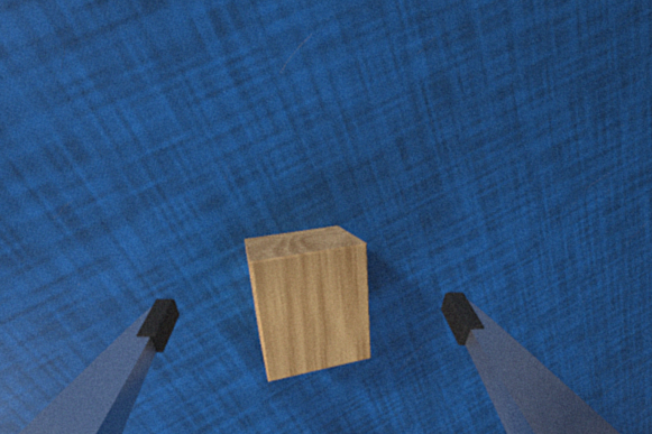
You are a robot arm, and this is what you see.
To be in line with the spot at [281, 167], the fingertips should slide 12 mm left.
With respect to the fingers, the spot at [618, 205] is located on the right.
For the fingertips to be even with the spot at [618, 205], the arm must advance 77 mm.
